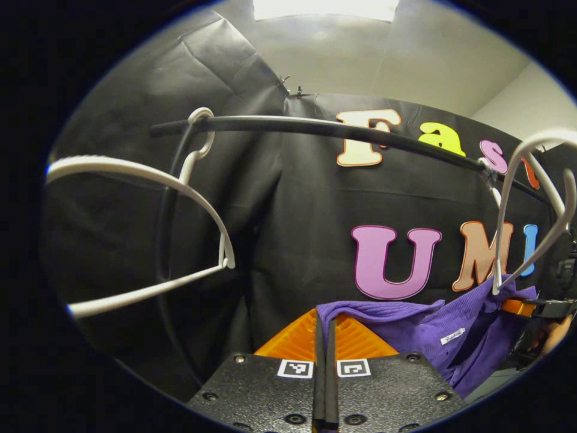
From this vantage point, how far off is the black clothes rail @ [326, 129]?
15.2 centimetres
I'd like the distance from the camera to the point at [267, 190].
58.1 centimetres
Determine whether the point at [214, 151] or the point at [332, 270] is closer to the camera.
the point at [214, 151]
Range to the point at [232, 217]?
48.1 centimetres
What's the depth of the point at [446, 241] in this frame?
45.3 centimetres
